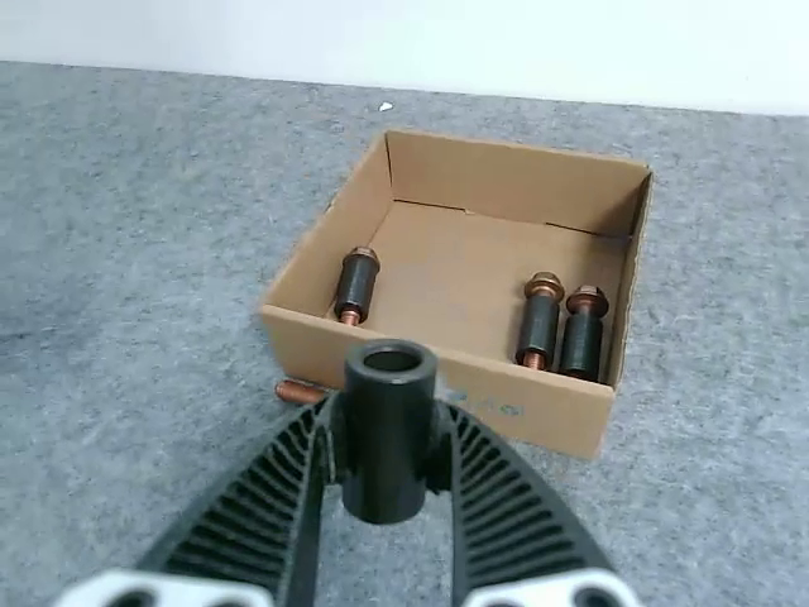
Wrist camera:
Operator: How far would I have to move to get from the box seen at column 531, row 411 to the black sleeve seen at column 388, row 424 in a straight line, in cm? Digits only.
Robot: 13.8
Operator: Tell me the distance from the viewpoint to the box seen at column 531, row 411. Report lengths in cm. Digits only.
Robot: 23.4
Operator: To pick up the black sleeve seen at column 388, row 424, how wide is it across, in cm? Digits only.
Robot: 2.1
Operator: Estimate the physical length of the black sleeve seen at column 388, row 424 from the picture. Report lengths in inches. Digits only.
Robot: 1.5
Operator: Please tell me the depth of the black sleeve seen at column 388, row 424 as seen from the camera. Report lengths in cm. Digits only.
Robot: 10.8
